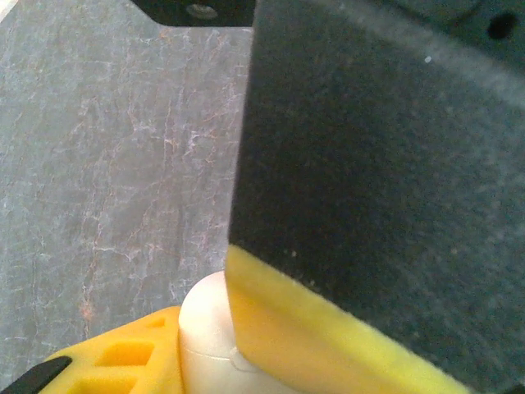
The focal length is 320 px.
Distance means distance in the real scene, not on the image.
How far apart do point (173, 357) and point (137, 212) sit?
0.30 m

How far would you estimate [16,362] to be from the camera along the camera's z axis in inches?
11.64

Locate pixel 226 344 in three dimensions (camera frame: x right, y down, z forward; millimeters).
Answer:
(-7, 33, 72)

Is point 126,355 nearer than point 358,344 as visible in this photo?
No

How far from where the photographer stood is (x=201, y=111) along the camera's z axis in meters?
0.39

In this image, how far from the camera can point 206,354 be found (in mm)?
72

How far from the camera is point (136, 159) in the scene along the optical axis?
0.37 meters

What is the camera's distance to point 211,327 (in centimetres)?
7.4

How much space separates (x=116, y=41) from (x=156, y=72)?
0.301 feet

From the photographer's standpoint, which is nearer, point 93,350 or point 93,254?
point 93,350

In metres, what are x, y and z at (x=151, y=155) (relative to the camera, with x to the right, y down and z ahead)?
(-0.123, -0.048, 0.368)

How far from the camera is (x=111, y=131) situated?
1.267ft

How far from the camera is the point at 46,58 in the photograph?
445mm

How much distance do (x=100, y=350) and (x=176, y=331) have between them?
0.02 m

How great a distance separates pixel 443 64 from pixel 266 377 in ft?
0.22

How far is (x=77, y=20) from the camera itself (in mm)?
469

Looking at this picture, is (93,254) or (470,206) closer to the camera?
(470,206)

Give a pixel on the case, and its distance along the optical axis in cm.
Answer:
[206, 324], 7.4 cm
